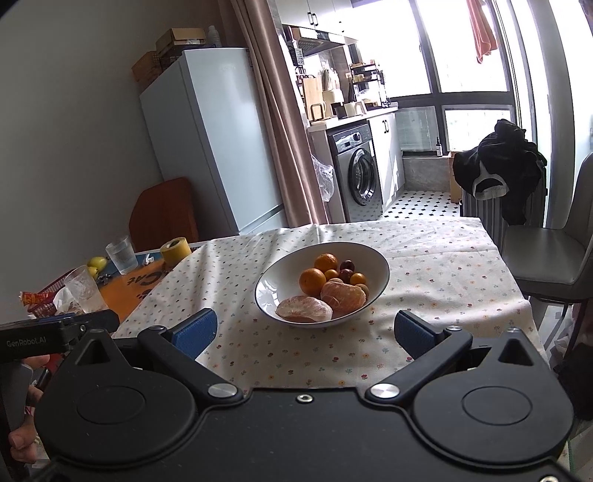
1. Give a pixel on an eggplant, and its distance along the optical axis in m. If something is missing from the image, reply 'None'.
None
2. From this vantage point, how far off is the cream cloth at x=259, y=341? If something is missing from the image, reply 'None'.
0.373 metres
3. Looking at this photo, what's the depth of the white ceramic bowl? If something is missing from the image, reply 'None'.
0.433 metres
